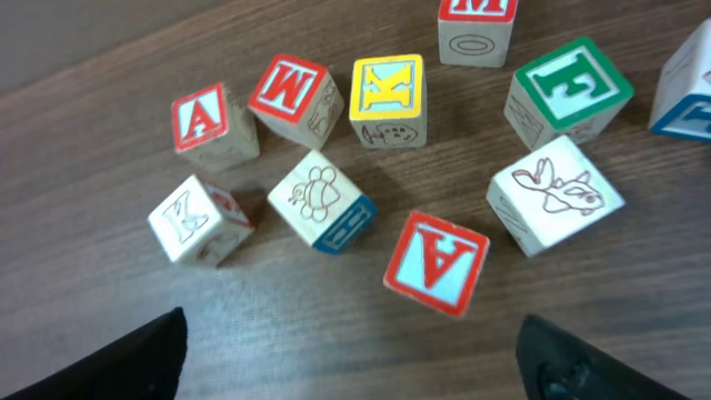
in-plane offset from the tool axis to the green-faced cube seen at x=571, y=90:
3.1 inches right / 2.1 inches up
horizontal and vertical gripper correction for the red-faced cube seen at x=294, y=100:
1.0 inches left / 1.7 inches up
